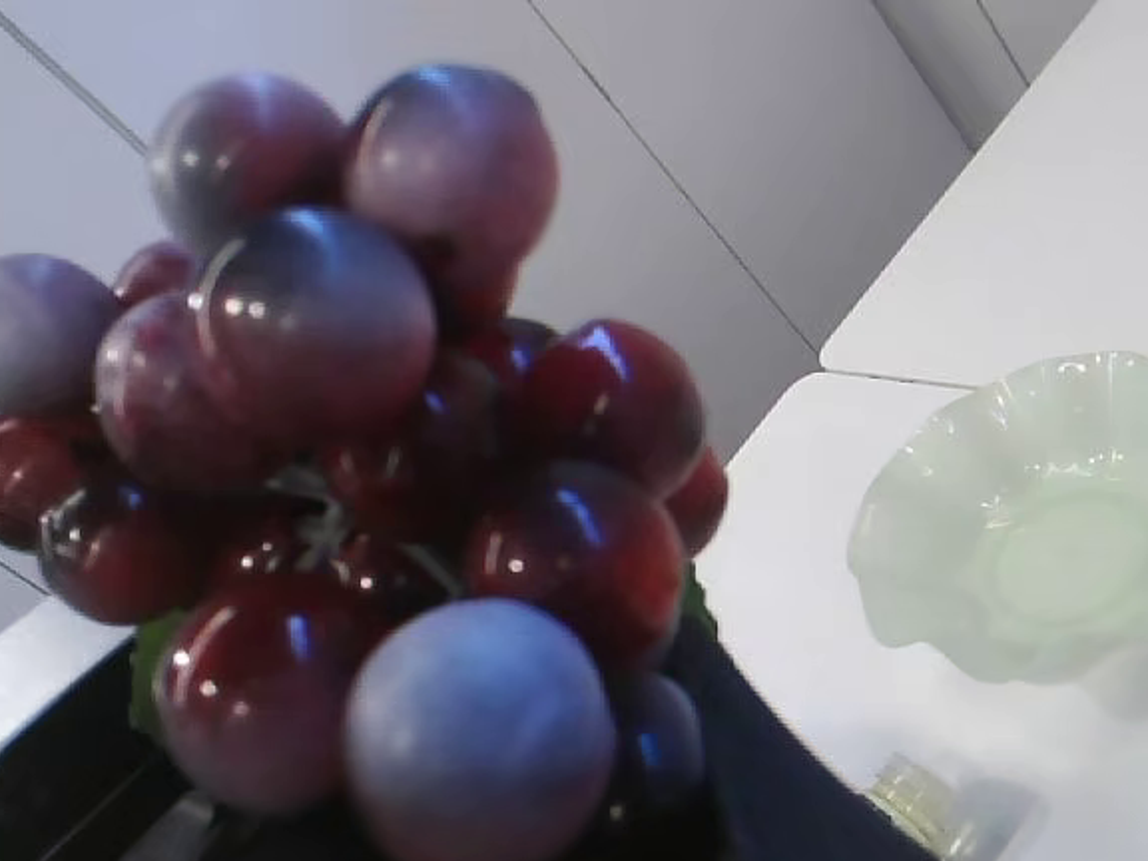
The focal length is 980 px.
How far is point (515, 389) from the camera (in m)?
0.089
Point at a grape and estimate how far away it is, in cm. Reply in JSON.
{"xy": [479, 708], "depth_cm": 6.3}
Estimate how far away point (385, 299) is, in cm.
7.6
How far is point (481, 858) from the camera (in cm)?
6.4
